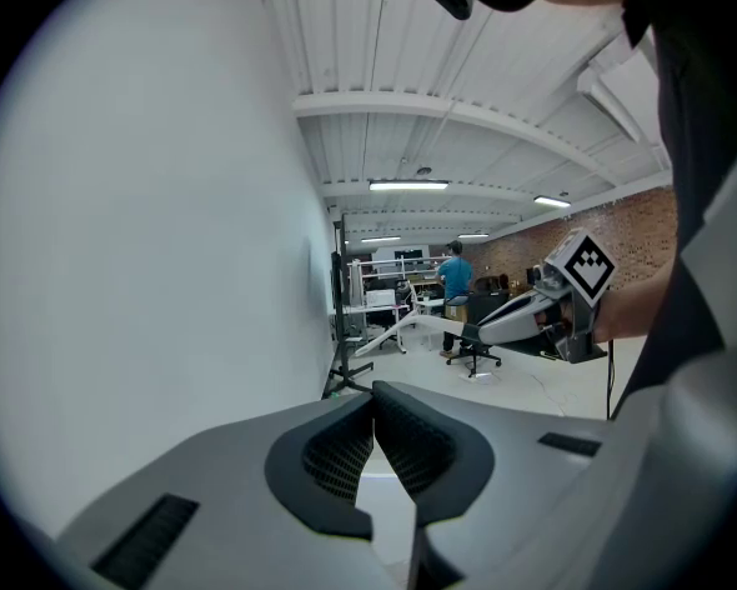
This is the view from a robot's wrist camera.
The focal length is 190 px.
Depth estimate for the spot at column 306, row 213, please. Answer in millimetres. 1757mm
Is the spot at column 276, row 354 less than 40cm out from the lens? No
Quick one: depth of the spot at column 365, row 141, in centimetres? 192.0cm
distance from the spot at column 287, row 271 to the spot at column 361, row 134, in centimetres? 186.9cm
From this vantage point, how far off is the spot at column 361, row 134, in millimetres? 1786mm
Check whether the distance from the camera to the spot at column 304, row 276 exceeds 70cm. Yes
